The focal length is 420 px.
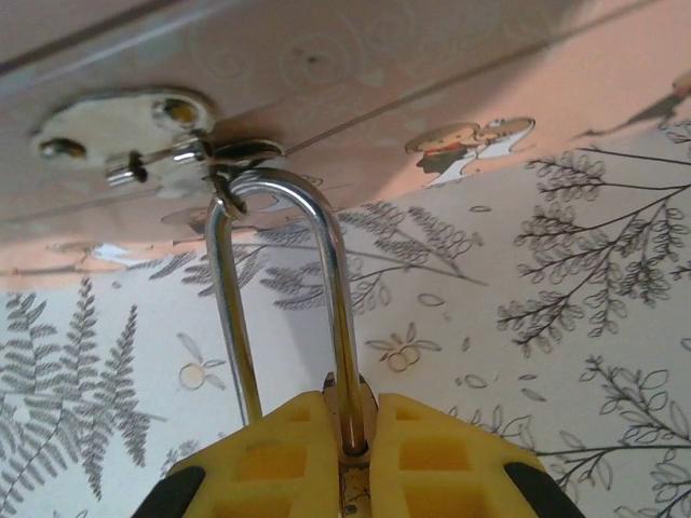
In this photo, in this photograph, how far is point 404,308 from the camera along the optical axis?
114 mm

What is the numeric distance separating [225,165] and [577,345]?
0.299 feet

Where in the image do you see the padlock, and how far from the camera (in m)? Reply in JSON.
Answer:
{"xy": [343, 345], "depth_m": 0.081}

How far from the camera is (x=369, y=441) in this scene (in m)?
0.08

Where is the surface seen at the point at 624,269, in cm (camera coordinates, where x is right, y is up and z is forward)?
(6.7, -0.3, 10.2)

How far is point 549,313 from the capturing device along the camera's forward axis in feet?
0.34

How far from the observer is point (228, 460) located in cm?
6.8

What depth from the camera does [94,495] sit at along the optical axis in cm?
13.3

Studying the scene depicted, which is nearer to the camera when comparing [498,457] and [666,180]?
[498,457]

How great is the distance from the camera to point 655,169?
0.10 meters

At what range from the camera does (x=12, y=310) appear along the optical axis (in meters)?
0.15

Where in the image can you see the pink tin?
[432, 65]

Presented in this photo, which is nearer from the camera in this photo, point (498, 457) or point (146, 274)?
point (498, 457)

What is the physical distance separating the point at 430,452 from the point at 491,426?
4.2cm

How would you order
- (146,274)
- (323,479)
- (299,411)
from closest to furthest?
(323,479), (299,411), (146,274)

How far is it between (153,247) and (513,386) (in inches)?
4.21

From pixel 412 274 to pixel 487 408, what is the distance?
0.128 feet

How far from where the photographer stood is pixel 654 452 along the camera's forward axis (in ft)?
0.32

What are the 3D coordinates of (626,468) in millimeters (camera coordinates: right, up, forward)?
(65, -49, 98)
